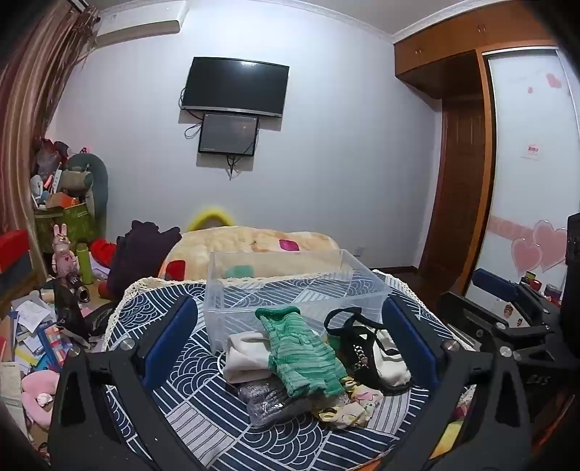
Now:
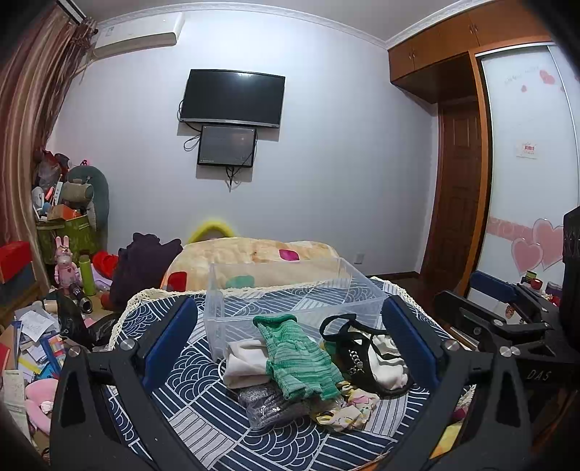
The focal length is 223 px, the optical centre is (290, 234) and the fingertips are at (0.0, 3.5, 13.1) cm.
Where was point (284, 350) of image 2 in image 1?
[288, 345]
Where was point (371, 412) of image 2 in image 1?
[375, 409]
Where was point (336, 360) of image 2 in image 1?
[340, 355]
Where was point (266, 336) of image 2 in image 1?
[269, 328]
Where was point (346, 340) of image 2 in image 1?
[351, 334]
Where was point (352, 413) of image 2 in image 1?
[355, 410]
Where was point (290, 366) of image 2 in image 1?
[293, 361]
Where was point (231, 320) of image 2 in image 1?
[232, 311]
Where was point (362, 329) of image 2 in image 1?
[366, 323]
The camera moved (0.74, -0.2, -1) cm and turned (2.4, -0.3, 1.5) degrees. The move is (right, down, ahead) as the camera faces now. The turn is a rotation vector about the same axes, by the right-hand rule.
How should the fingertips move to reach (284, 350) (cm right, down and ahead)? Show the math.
In image 1: (288, 345)
Lens distortion: too large to triangulate
Depth by eye ~ 19.3 cm
Right of the camera ~ -0.6 cm
Down from the camera ~ 11.2 cm
Offset = (right, down, depth) - fingertips = (-0.6, 11.2, 19.3) - (0.0, 3.5, 13.1) = (-0.6, 7.7, 6.2) cm
Between the fingers? no
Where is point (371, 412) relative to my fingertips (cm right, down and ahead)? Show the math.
In image 1: (375, 409)
Lens distortion: too large to triangulate
Depth by eye ~ 17.3 cm
Right of the camera ~ 8.8 cm
Down from the camera ~ 19.5 cm
Offset = (right, down, depth) - fingertips = (8.8, 19.5, 17.3) - (0.0, 3.5, 13.1) = (8.8, 16.0, 4.2) cm
Between the fingers? no
